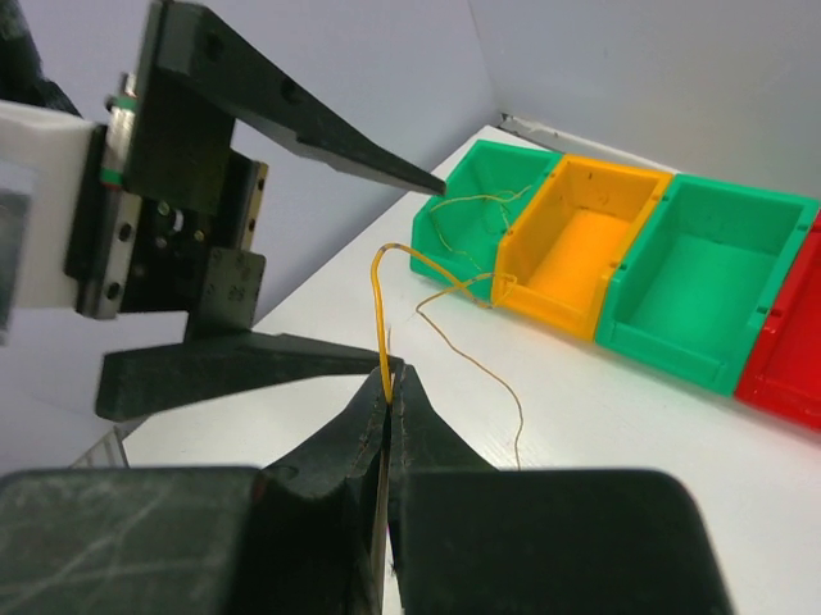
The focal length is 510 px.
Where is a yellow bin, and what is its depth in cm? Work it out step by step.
Pixel: (562, 250)
Edges: (533, 318), (609, 162)
Apparent size = √((609 − 533)² + (318 − 162)²) = 174 px
Actual size ≈ 18.4 cm
Distance = focal length × actual size / apparent size = 510 × 18.4 / 174 = 53.9 cm
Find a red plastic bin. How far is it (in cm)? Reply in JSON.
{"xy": [779, 383], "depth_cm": 38.7}
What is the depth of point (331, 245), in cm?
74.2
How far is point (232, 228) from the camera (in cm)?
23.2
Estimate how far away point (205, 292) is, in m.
0.210
